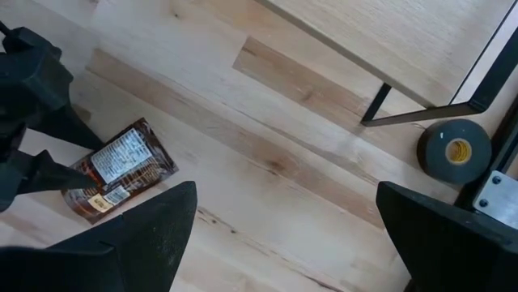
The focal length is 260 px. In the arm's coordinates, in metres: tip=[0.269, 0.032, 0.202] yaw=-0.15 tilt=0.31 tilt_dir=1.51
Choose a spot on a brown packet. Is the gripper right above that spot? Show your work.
Brown packet: at (132, 165)
Spot straight below the gripper: (277, 153)
Error right in the image: about -0.178 m
Error up in the image: about -0.014 m
Image right, in the arm's axes = (cos(yaw), sin(yaw)) = (cos(-0.15), sin(-0.15)) = (0.989, -0.149)
Image up, in the arm's axes = (-sin(yaw), cos(yaw)) = (0.149, 0.989)
Move = error right * image right + error up * image up = -0.178 * (0.989, -0.149) + (-0.014) * (0.149, 0.989) = (-0.178, 0.013) m
Target = tip + move = (0.269, 0.032) + (-0.178, 0.013) = (0.091, 0.045) m
Distance to move = sqrt((-0.178)^2 + 0.013^2) = 0.178 m
Lined up (within 0.02 m)? 0.178 >= 0.02, so no
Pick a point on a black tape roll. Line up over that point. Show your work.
Black tape roll: at (454, 145)
Spot straight below the gripper: (277, 153)
Error right in the image: about 0.210 m
Error up in the image: about 0.013 m
Image right, in the arm's axes = (cos(yaw), sin(yaw)) = (cos(-0.15), sin(-0.15)) = (0.989, -0.149)
Image up, in the arm's axes = (-sin(yaw), cos(yaw)) = (0.149, 0.989)
Move = error right * image right + error up * image up = 0.210 * (0.989, -0.149) + 0.013 * (0.149, 0.989) = (0.210, -0.018) m
Target = tip + move = (0.269, 0.032) + (0.210, -0.018) = (0.479, 0.014) m
Distance to move = sqrt(0.210^2 + (-0.018)^2) = 0.211 m
Lined up already (within 0.02 m)? 0.211 >= 0.02, so no
